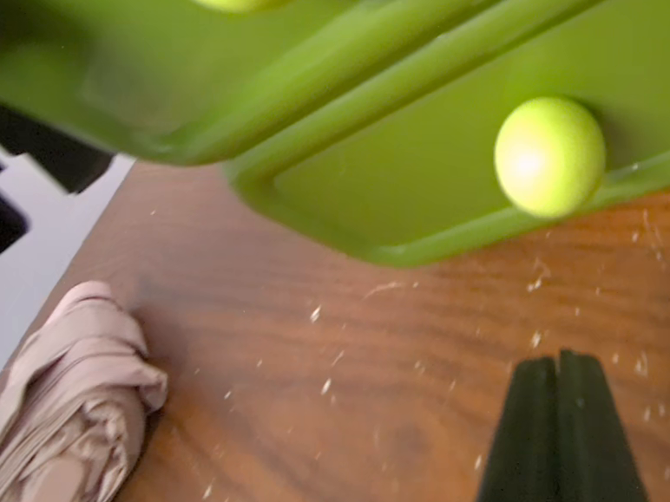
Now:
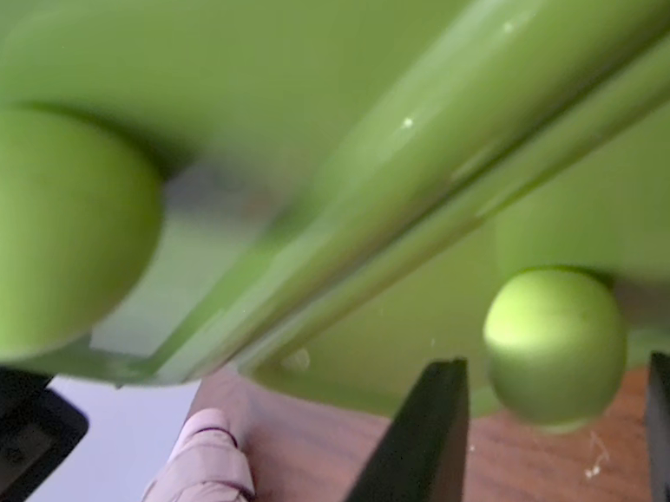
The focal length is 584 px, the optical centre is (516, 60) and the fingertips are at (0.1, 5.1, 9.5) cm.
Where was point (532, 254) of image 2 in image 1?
[541, 84]
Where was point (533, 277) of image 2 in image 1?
[541, 101]
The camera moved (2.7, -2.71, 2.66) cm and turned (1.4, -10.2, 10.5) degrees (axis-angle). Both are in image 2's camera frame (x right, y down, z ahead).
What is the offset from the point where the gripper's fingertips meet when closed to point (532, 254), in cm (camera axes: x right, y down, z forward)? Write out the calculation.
Match in image 1: (541, 84)
Lens distortion: small
Corrected for the turn = (541, 84) rotated by (-1.4, 10.2, -10.5) degrees = (652, 84)
Disparity in y = 84 − 254 = -170 px
Pixels from centre = 84 − 60 = 24 px
Depth = (focal length × move down − pixels from centre × move ahead) / disparity = (584 × (-2.71) − 24 × 2.66) / (-170) = (-1582.64 − 63.84) / (-170) = -1646.48 / (-170) = 9.7 cm
Right of the camera ≈ 0.3 cm
Down from the camera ≈ 3.0 cm
From the fingertips = (right, down, depth) − fingertips = (0.3, 3.0, 9.7) − (0.1, 5.1, 9.5) = (0.2, -2.1, 0.2) cm
Between the fingers? maybe
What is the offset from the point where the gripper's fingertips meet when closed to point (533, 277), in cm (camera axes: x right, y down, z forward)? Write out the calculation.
Match in image 1: (541, 101)
Lens distortion: small
Corrected for the turn = (541, 101) rotated by (-1.4, 10.2, -10.5) degrees = (655, 101)
Disparity in y = 101 − 277 = -176 px
Pixels from centre = 101 − 60 = 41 px
Depth = (focal length × move down − pixels from centre × move ahead) / disparity = (584 × (-2.71) − 41 × 2.66) / (-176) = (-1582.64 − 109.06) / (-176) = -1691.7 / (-176) = 9.6 cm
Right of the camera ≈ 0.3 cm
Down from the camera ≈ 3.3 cm
From the fingertips = (right, down, depth) − fingertips = (0.3, 3.3, 9.6) − (0.1, 5.1, 9.5) = (0.2, -1.8, 0.1) cm
Between the fingers? maybe
